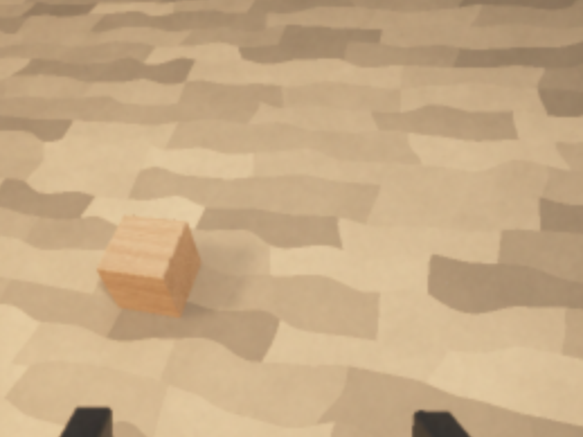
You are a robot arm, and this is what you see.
Along the gripper's forward direction, how far do the fingertips have left to the cube? In m, please. Round it. Answer: 0.28 m
Looking at the image, is the cube situated on the gripper's left or right? Answer: left
How far to go forward till I'm level with the surface at x=363, y=334? In m, please. Round it. Answer: 0.27 m
How far across, left or right, is the surface at x=363, y=334 from the jaws? In m, please. Round it. Answer: 0.09 m right
